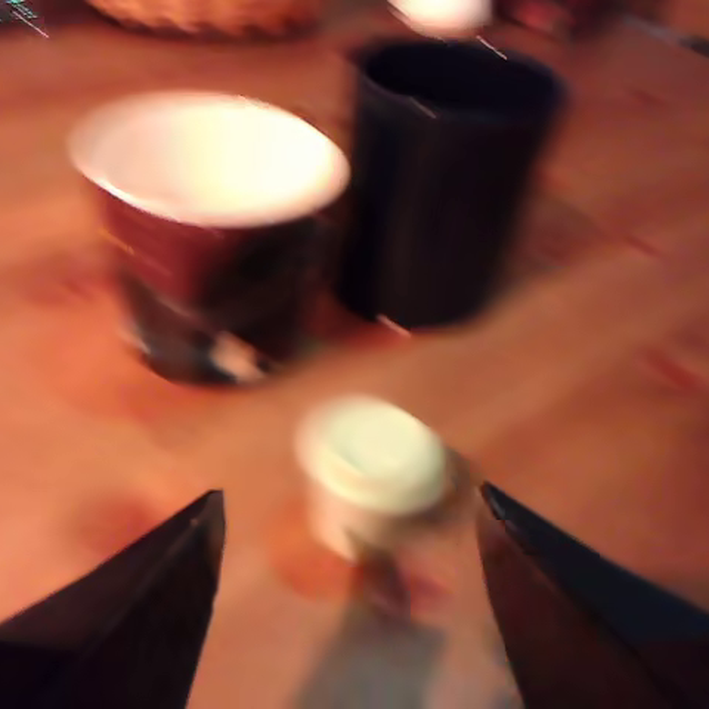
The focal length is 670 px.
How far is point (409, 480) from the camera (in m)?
0.17
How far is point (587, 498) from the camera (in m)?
0.23
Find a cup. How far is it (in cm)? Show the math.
Pixel: (216, 185)
Endpoints: (185, 92), (282, 360)
Size in pixels = √((282 − 185)² + (360 − 92)²) = 285 px
Actual size ≈ 10.5 cm
Distance = focal length × actual size ÷ size in pixels = 670 × 10.5 ÷ 285 = 24.7 cm
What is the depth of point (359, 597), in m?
0.19
